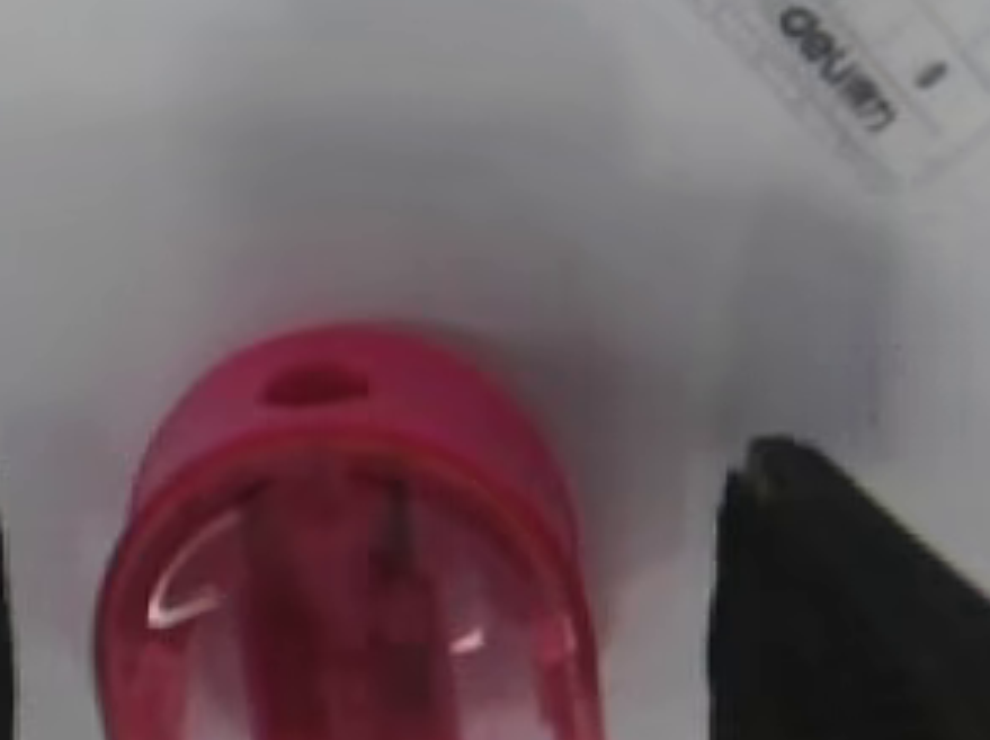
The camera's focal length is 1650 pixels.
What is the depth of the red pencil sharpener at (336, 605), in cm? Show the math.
Physical span: about 3.5 cm
Opposite edges: (97, 638), (583, 573)
Span in the image = sqrt((583 - 97)^2 + (638 - 573)^2) = 490 px
Distance from the camera = focal length * physical span / span in the image = 1650 * 3.5 / 490 = 11.8 cm
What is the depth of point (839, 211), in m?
0.126
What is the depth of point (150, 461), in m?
0.125
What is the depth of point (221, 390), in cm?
12.3
